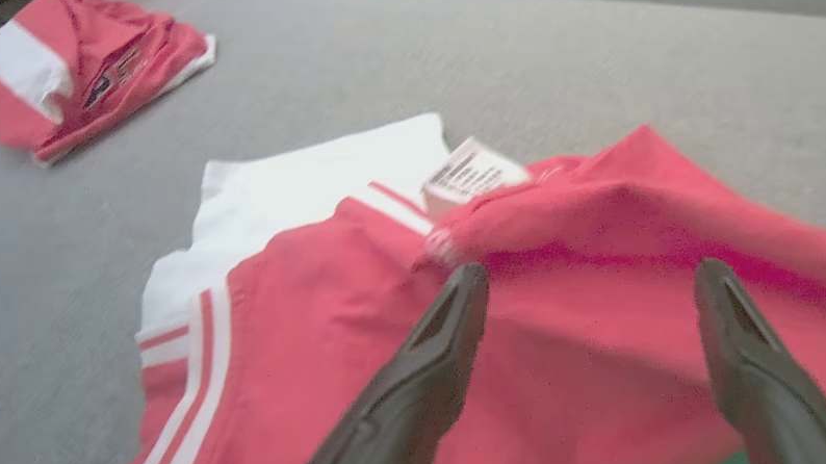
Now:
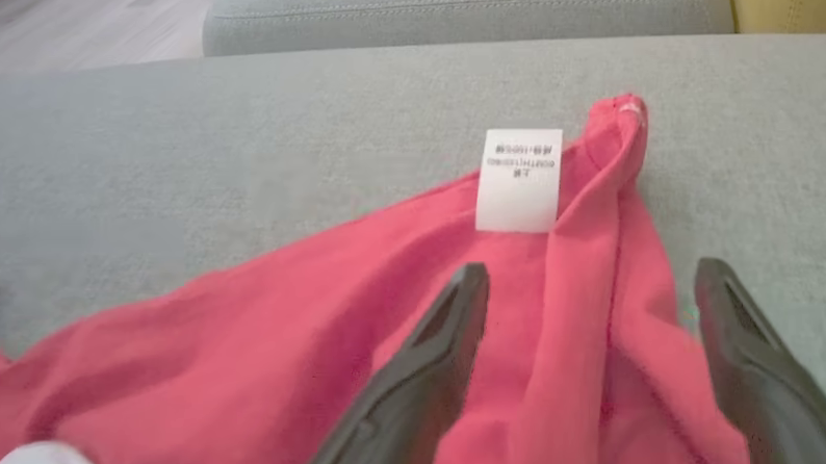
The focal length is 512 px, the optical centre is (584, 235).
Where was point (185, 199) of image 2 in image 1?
[572, 94]
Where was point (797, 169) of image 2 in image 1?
out of view
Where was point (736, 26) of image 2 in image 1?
out of view
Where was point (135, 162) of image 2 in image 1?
[517, 63]
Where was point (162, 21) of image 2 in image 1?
out of view
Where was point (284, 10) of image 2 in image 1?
out of view
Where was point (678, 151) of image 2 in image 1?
out of view
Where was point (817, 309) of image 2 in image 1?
out of view
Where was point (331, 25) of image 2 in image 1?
out of view
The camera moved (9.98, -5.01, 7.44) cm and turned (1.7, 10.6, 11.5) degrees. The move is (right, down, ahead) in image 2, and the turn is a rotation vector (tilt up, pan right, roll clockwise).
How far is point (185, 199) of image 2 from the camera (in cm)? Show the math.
In image 1: (572, 94)
Lens distortion: small
Without the rotation = (572, 94) rotated by (-1.7, -10.6, -11.5) degrees = (450, 122)
Shift in x = 450 - 185 = 265 px
Pixels from centre = 450 - 584 = -134 px
Depth = (focal length × move right - pixels from centre × move ahead) / shift = (512 × 9.98 - (-134) × 7.44) / 265 = (5109.76 - (-996.96)) / 265 = 6106.72 / 265 = 23.0 cm
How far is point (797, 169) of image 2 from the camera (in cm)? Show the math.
In image 1: out of view, so can't triangulate
Estimated depth ≈ 21.6 cm
